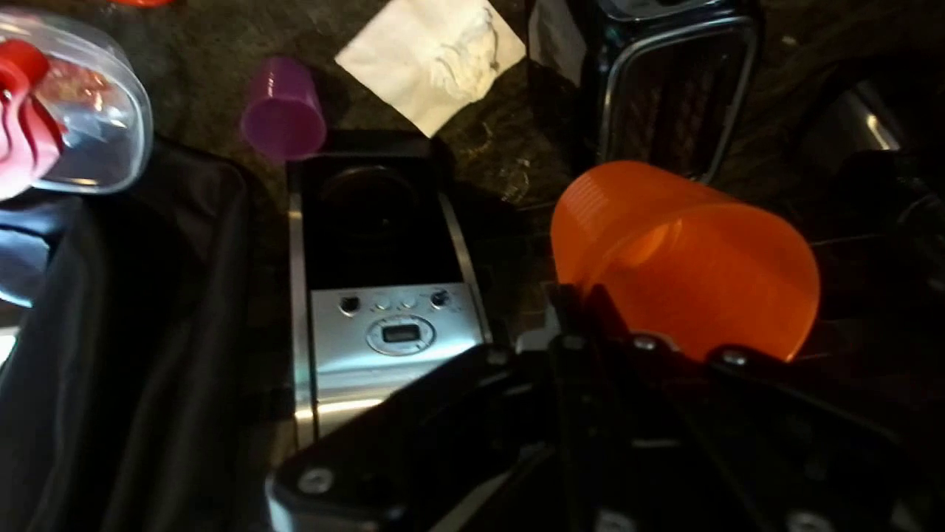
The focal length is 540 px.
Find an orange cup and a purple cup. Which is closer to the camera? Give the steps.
Orange cup: pixel (700, 264), depth ≈ 23.2 cm
Purple cup: pixel (283, 128), depth ≈ 53.2 cm
Depths: 23.2 < 53.2
Answer: orange cup
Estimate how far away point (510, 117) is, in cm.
68.1
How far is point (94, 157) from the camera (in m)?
0.526
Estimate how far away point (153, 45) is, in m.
0.521
